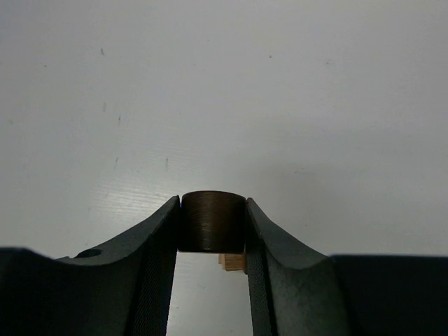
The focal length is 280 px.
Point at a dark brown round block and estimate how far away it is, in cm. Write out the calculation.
Location: (212, 225)
Endpoints: (211, 252), (213, 191)
Size in pixels = √((213 - 211)² + (252 - 191)²) = 61 px
Physical size ≈ 2.9 cm
Distance = focal length × physical size / size in pixels = 280 × 2.9 / 61 = 13.3 cm
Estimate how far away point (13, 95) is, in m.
0.375
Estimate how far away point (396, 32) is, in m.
0.403
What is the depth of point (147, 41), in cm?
39.9
